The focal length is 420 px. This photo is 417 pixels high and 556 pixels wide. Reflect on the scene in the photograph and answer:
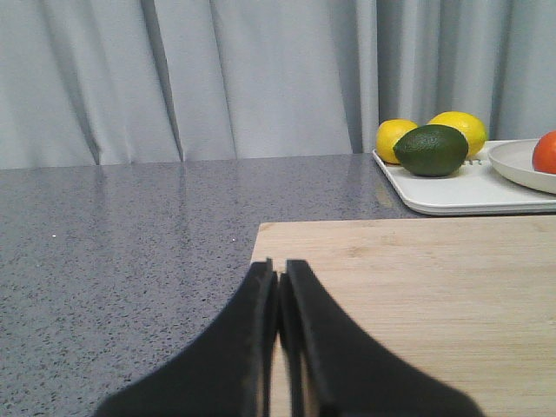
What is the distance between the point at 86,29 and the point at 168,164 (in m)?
0.228

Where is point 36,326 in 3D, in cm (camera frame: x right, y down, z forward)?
(-16.3, 9.2, 29.0)

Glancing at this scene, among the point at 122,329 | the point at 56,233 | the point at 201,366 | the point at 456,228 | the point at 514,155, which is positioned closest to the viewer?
the point at 201,366

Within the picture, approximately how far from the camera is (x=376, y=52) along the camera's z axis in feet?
2.149

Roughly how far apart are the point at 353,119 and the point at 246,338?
644mm

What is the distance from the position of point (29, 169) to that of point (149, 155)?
20.6 centimetres

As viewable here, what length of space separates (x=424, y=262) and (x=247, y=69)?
446 mm

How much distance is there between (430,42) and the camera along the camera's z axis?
0.677 m

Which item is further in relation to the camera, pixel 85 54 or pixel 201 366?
pixel 85 54

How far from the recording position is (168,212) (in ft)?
1.588

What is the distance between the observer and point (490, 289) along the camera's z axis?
0.888 ft

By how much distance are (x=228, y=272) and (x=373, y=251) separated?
4.57 inches

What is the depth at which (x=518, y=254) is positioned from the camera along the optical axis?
1.023ft

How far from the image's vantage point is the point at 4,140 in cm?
69.0

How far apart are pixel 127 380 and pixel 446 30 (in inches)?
26.31

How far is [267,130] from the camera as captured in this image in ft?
2.250

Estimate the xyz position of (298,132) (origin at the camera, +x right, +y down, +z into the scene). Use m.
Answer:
(0.032, -0.091, 0.686)

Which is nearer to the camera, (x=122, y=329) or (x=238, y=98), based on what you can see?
(x=122, y=329)

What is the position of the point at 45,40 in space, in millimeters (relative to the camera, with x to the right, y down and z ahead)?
(-345, -220, 636)

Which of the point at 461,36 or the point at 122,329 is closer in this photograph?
the point at 122,329

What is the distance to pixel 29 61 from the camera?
0.646 meters

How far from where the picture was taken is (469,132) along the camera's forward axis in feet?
1.895

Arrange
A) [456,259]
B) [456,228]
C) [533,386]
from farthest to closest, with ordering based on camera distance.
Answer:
[456,228]
[456,259]
[533,386]
